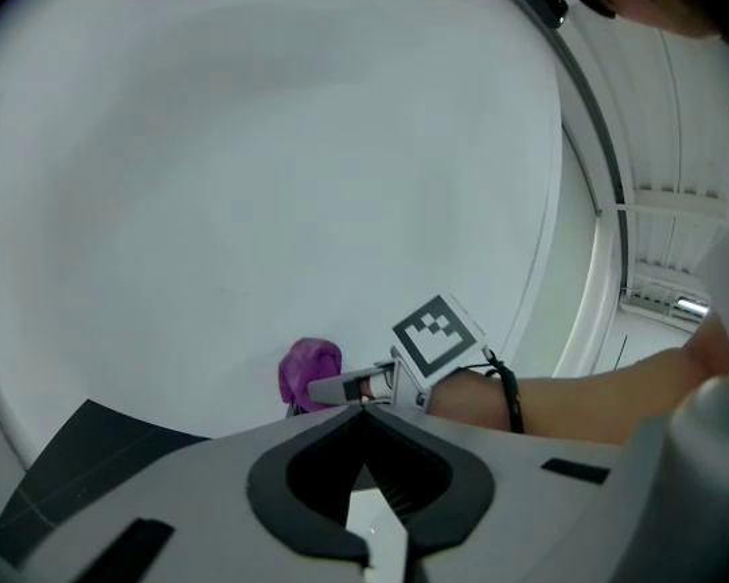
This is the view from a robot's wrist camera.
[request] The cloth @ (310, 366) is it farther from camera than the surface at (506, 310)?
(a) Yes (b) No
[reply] (b) No
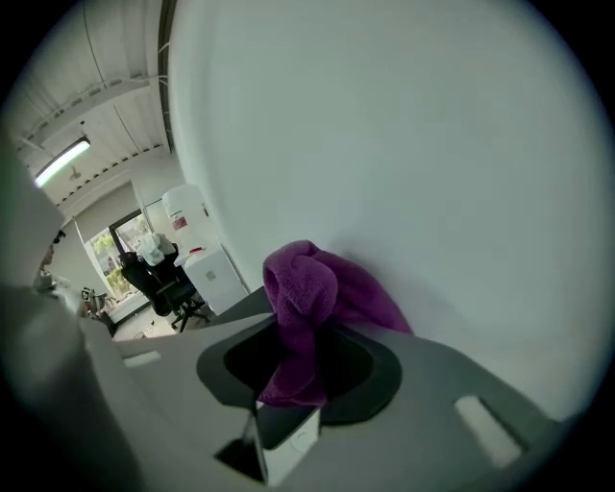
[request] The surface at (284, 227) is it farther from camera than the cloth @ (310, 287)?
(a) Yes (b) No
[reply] (a) Yes
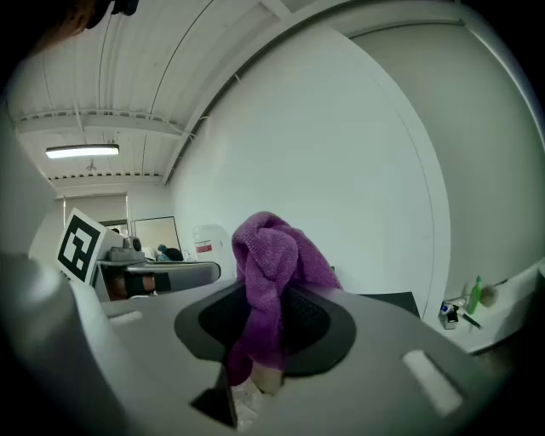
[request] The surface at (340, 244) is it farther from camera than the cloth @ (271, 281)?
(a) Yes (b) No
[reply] (a) Yes
